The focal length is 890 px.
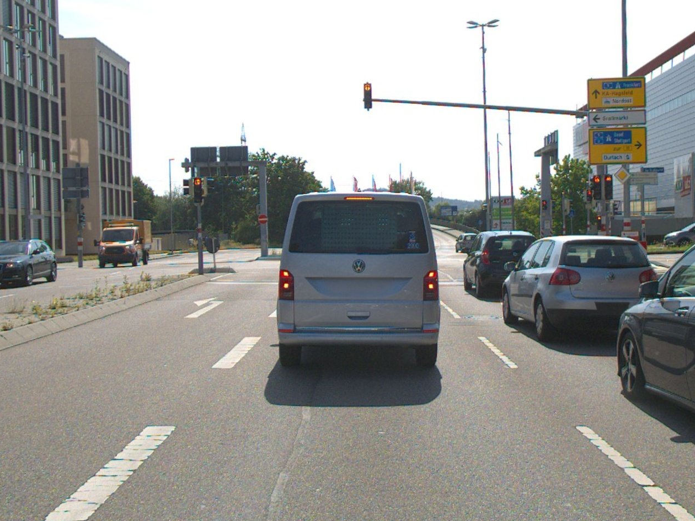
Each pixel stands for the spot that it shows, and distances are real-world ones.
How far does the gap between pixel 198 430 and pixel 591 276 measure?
700 centimetres

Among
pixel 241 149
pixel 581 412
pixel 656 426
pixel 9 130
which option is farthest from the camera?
pixel 9 130

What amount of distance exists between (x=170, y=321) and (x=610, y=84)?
19950 mm

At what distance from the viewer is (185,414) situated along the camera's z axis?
25.2 feet

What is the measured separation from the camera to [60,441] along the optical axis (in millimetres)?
6793

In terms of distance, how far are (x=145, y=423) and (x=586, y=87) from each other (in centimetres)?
2591

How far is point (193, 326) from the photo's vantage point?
48.6ft

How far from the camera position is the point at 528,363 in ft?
34.5

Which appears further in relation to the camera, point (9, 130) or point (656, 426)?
point (9, 130)

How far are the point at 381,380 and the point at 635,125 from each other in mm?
23457

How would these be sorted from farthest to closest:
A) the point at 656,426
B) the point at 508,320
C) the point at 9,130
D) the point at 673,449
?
the point at 9,130 → the point at 508,320 → the point at 656,426 → the point at 673,449

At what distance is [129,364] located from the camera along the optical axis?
10.6 metres

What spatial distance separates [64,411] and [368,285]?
3.46m

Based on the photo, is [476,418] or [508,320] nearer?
[476,418]

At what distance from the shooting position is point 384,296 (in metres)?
9.81

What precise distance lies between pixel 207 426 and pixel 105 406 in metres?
1.34

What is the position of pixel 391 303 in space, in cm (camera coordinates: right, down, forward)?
(49, 45, 979)

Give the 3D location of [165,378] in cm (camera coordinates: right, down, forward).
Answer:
(-191, 118, 949)

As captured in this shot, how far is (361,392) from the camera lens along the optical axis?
341 inches

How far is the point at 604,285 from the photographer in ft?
40.3

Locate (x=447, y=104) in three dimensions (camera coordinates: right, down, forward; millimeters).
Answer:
(3429, -5124, 30479)

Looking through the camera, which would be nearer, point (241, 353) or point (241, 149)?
point (241, 353)

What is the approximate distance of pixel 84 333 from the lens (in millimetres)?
13727
